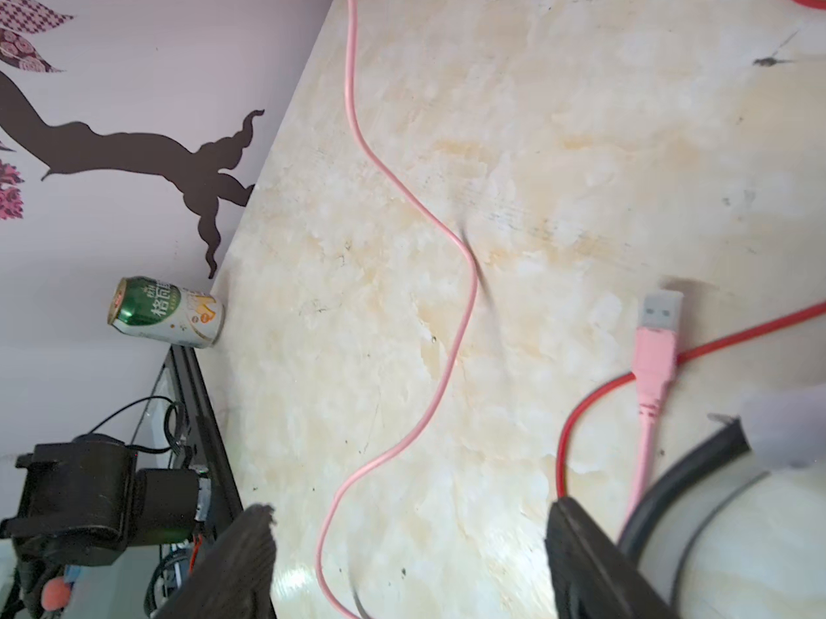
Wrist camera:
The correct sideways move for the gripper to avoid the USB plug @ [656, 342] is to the left.
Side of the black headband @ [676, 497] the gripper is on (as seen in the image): left
